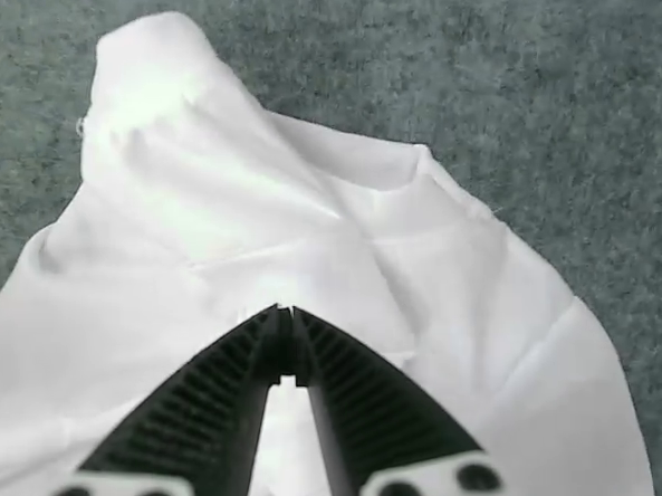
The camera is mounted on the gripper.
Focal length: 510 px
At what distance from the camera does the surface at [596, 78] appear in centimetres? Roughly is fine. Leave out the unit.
17

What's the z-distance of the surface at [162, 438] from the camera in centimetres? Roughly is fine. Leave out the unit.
9

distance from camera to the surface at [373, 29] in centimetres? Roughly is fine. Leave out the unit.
17

